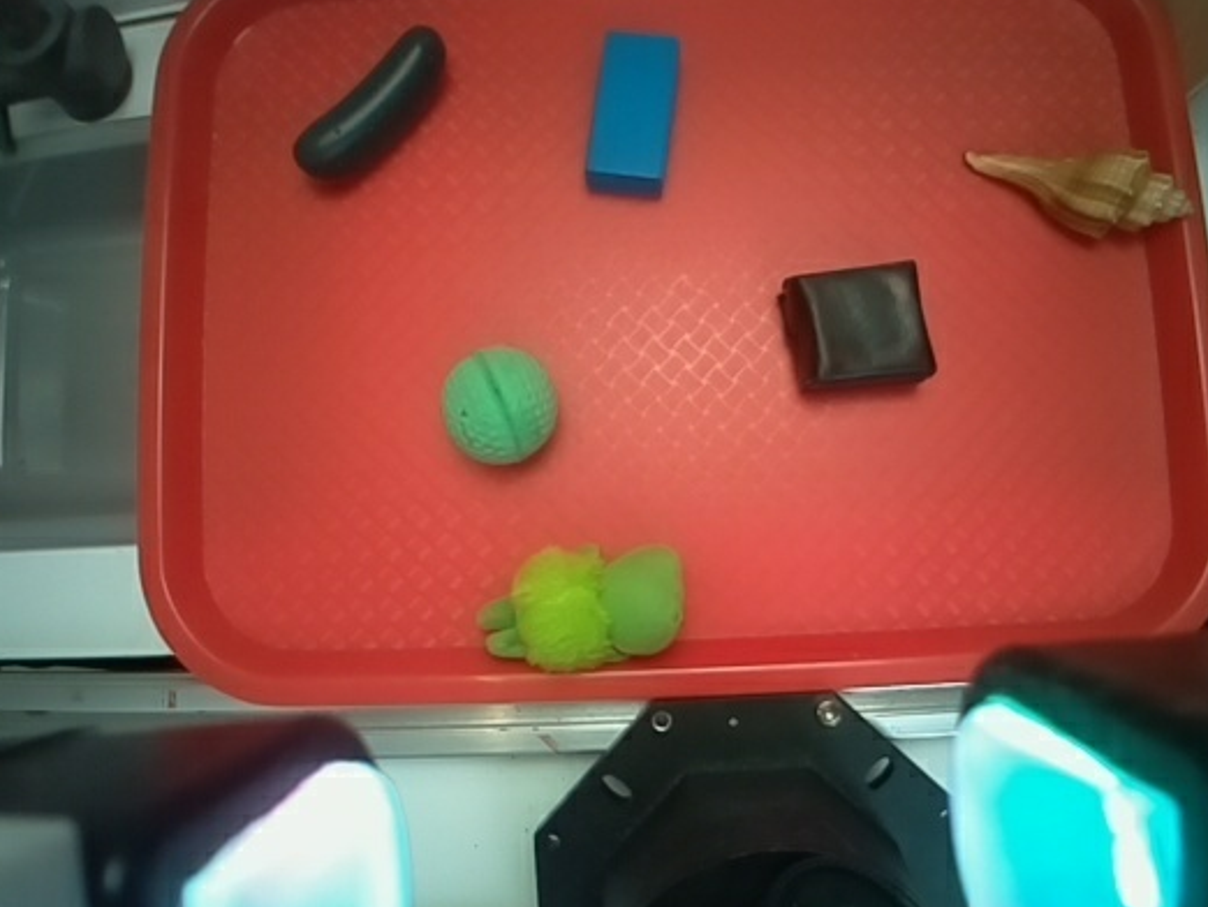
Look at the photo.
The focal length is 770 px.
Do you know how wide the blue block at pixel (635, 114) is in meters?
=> 0.029 m
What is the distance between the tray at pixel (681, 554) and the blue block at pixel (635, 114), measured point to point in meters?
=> 0.165 m
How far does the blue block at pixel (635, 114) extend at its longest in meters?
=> 0.063 m
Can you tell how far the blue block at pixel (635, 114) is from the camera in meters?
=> 0.281 m
